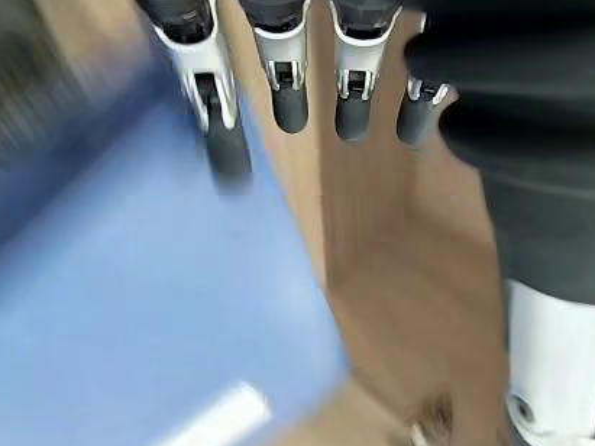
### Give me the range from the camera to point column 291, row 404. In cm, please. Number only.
35.0

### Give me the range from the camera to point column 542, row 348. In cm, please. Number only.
6.6

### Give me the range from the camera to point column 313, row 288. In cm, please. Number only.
26.4

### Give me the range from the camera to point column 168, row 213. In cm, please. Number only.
16.3

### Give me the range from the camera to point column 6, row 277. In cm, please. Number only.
14.5

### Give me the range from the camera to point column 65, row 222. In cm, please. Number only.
14.4

